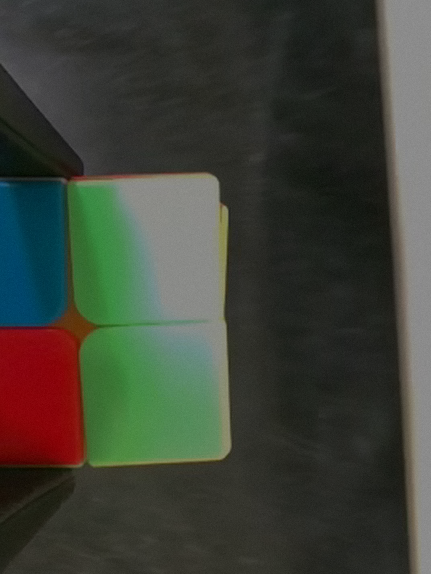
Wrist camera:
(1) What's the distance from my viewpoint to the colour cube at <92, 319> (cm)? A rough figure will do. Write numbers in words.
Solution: Nine centimetres
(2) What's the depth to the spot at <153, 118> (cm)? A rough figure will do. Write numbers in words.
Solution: Twenty-four centimetres
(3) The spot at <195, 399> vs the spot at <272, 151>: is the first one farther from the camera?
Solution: No
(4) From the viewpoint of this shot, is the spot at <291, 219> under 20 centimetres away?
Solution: No
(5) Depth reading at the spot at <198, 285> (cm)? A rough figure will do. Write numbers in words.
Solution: Nine centimetres
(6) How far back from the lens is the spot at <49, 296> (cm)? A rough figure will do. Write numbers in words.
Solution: Eight centimetres
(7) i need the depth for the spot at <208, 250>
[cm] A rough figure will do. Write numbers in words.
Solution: Nine centimetres
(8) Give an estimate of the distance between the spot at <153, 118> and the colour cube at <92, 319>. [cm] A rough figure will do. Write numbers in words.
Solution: Seventeen centimetres
